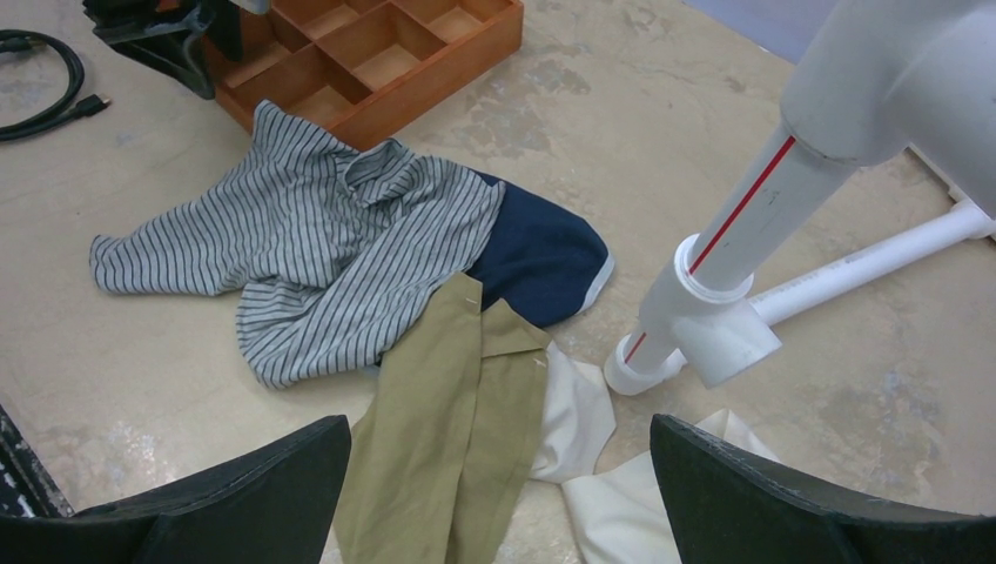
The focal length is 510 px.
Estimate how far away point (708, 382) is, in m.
0.23
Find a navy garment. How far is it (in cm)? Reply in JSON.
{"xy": [544, 263], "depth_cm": 39.0}
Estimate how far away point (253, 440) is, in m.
0.34
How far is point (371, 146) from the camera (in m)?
0.45
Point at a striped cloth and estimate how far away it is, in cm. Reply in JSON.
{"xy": [334, 228], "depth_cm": 38.2}
